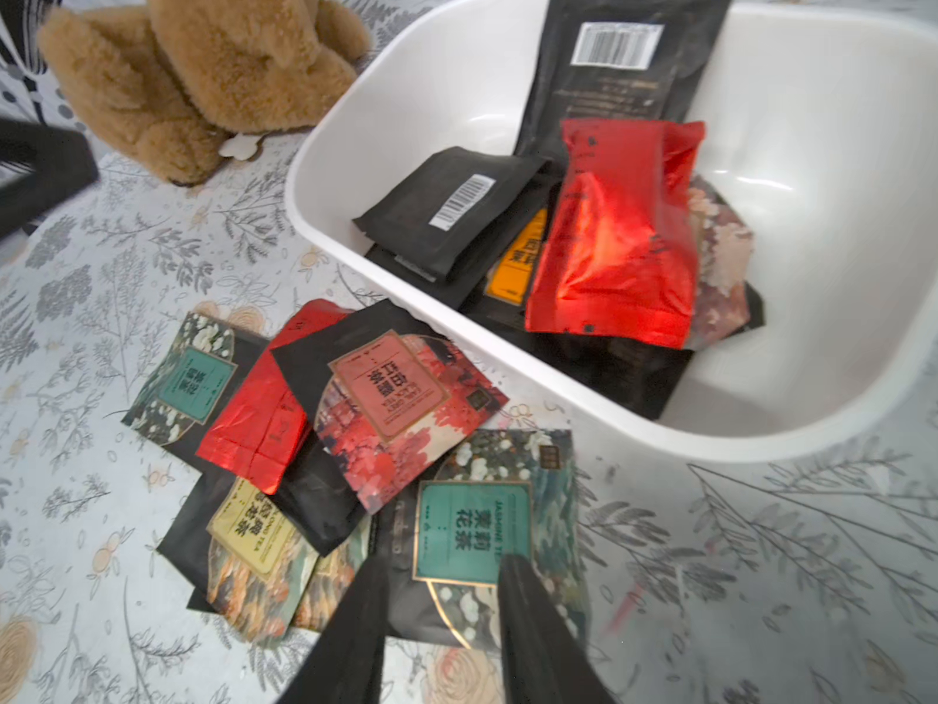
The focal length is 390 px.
object width the pink label located at (396, 392) - 35 mm
estimated 3D distance, the yellow label located at (509, 282) to the pink label located at (396, 392) - 70 mm
the pink label located at (396, 392) depth (from camera) - 183 mm
